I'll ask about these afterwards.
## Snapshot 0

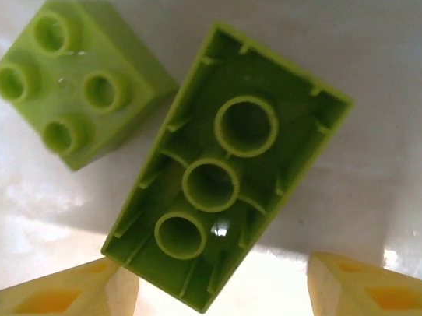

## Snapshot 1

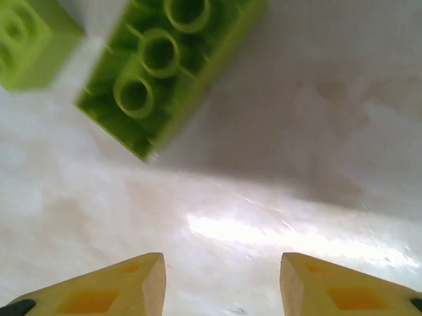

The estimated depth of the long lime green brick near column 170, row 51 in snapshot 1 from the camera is 100 millimeters.
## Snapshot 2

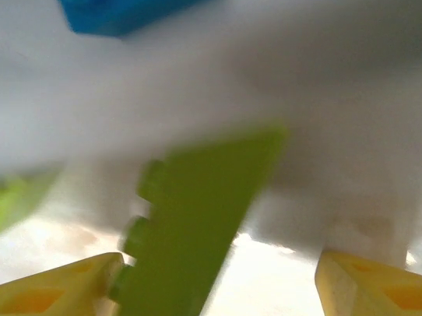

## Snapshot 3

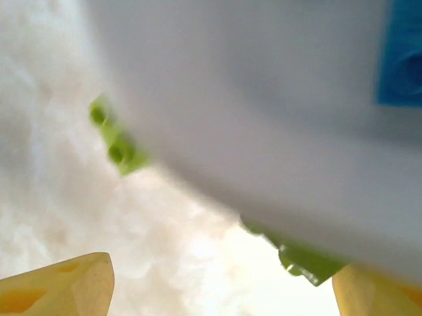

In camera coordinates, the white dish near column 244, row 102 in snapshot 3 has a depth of 109 millimeters.
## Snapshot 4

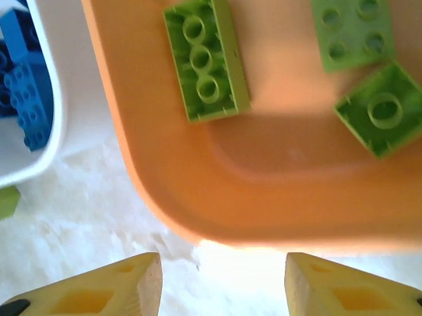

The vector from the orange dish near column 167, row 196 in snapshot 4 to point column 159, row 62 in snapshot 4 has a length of 73 millimeters.
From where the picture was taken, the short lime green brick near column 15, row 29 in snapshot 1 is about 107 millimeters away.
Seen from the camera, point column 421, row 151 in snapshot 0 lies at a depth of 78 millimeters.
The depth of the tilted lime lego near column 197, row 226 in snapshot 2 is 74 millimeters.
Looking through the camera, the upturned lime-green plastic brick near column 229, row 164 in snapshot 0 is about 65 millimeters away.
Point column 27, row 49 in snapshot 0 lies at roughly 72 millimeters from the camera.
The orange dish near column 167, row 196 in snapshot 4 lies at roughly 144 millimeters from the camera.
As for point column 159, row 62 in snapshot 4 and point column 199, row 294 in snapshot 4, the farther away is point column 199, row 294 in snapshot 4.
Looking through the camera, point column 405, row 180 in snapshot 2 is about 78 millimeters away.
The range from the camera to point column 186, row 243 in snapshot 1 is 135 millimeters.
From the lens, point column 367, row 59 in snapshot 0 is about 74 millimeters away.
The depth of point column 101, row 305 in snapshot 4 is 73 millimeters.
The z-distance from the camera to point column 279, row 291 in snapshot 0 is 101 millimeters.
